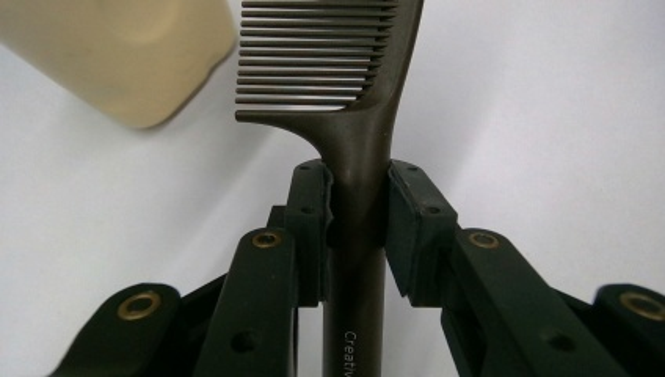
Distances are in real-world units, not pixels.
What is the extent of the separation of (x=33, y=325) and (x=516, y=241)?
0.220 meters

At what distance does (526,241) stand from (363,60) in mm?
115

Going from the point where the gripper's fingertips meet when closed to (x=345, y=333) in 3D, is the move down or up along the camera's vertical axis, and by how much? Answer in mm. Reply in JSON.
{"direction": "down", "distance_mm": 40}

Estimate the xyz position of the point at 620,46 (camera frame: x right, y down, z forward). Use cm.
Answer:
(15.2, -7.5, 17.9)

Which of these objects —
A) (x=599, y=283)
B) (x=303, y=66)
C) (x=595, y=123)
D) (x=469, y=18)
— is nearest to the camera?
(x=303, y=66)

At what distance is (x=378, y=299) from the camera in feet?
0.333

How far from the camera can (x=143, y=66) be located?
14.0 cm

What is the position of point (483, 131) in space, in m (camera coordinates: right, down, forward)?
(0.075, -0.029, 0.169)

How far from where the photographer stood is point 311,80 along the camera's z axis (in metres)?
0.095

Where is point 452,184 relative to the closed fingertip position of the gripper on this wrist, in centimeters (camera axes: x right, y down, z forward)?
(4.7, -0.4, 5.0)

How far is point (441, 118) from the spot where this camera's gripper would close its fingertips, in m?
0.084

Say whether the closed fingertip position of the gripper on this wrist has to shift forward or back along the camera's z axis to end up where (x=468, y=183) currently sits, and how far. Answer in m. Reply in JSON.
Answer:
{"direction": "forward", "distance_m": 0.050}

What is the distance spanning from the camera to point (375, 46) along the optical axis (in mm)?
94

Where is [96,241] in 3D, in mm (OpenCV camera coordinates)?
(-113, 25, 161)

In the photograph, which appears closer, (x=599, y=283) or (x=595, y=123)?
(x=599, y=283)

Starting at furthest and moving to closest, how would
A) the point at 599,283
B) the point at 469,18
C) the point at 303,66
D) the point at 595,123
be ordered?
the point at 469,18 > the point at 595,123 > the point at 599,283 > the point at 303,66

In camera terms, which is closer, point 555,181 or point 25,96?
point 555,181

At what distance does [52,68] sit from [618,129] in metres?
0.245

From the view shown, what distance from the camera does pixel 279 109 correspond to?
0.096m

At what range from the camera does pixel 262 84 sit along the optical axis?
9.4cm

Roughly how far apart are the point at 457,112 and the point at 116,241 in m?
0.178

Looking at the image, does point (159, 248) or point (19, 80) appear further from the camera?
point (19, 80)

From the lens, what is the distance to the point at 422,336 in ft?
0.472

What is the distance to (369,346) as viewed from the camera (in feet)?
0.330

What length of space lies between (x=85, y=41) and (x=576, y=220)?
21.1 centimetres

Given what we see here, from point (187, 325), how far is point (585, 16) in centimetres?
23.8

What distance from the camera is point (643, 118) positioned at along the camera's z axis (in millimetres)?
167
